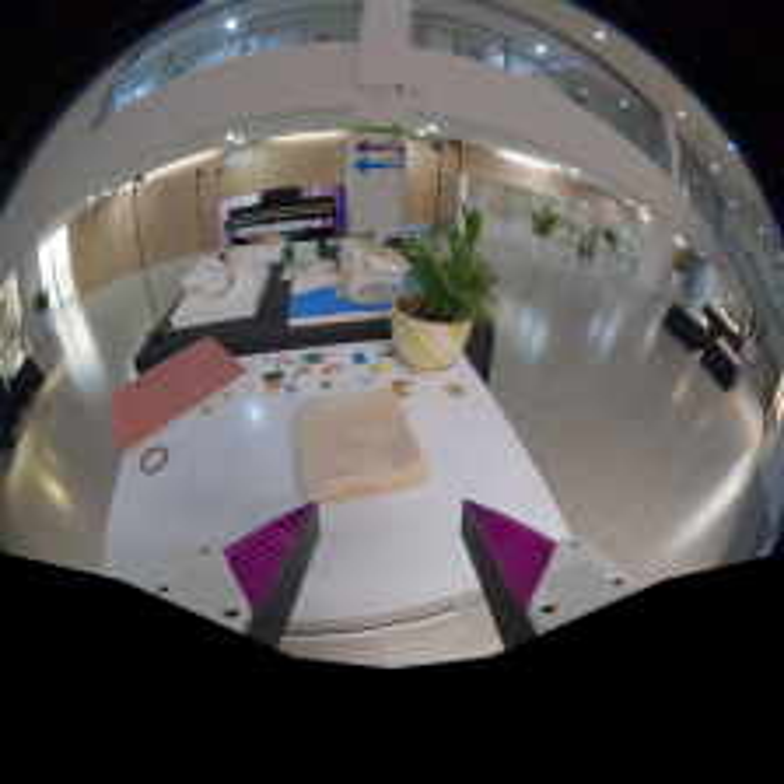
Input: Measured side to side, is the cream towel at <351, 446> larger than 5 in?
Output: yes
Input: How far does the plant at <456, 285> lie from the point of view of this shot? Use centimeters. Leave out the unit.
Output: 54.9
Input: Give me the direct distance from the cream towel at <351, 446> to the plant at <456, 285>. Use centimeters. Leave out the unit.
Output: 35.1
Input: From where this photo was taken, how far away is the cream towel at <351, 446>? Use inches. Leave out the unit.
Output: 19.6
